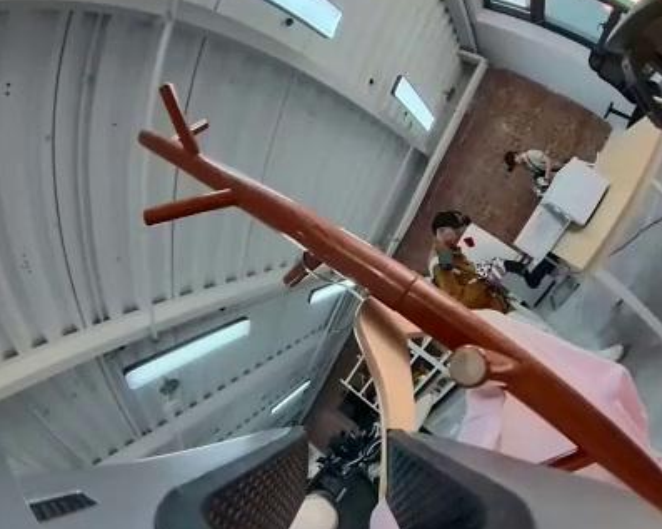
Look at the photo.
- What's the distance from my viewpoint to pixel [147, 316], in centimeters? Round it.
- 171 centimeters.
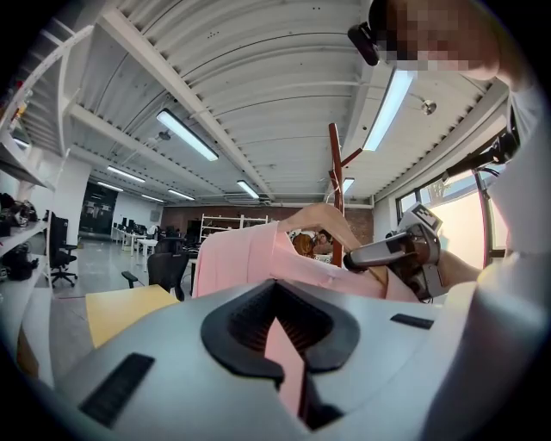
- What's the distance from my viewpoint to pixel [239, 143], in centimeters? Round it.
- 220 centimeters.
